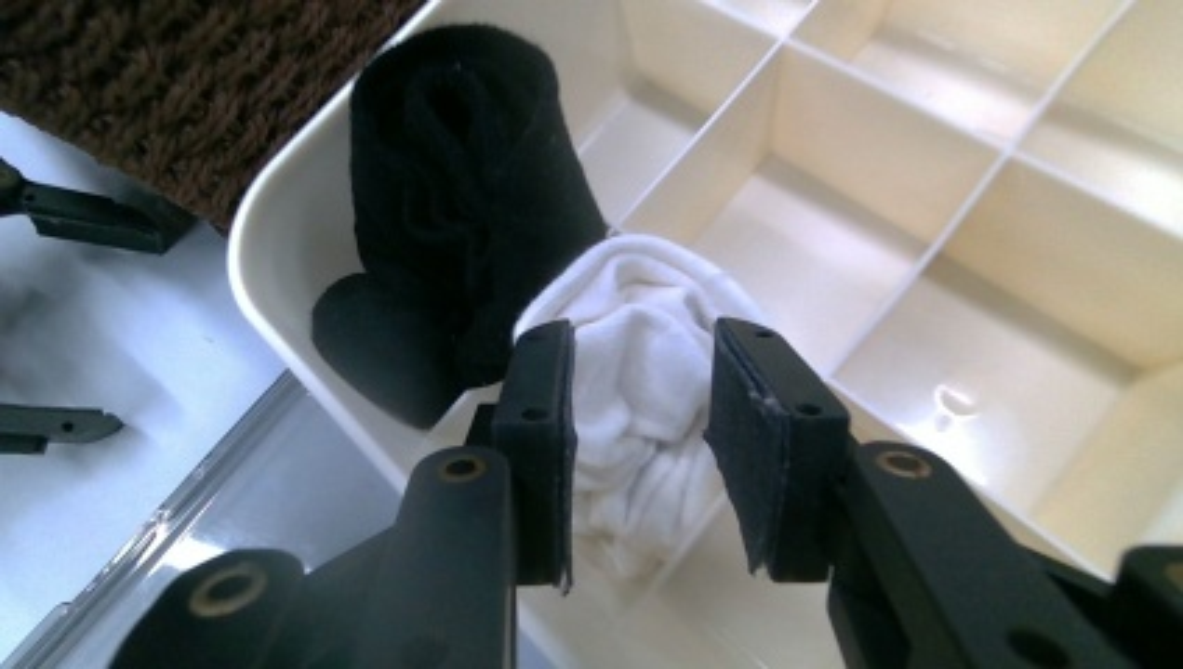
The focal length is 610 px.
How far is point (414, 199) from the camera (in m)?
0.126
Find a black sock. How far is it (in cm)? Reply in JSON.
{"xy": [456, 238], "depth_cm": 12.6}
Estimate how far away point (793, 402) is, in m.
0.073
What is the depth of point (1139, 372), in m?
0.148
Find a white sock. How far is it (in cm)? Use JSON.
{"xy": [643, 405], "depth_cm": 12.8}
